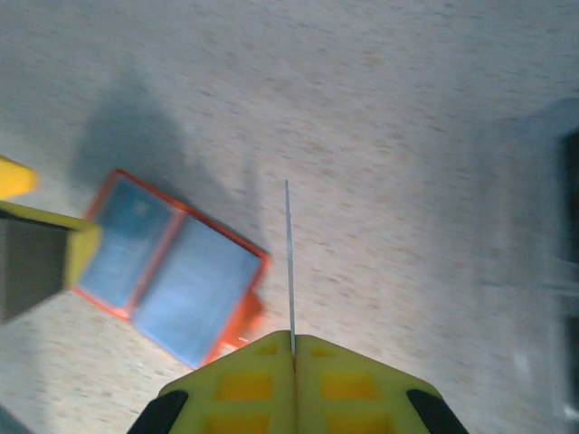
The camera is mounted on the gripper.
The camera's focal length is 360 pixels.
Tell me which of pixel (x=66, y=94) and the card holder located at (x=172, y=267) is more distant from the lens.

pixel (x=66, y=94)

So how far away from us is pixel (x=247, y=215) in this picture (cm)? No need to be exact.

27 cm

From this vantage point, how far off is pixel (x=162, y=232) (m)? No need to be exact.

0.27 m

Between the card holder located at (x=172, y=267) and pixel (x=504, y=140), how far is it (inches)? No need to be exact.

10 in

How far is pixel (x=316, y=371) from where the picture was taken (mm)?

71 mm

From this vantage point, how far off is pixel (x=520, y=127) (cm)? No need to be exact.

24 cm

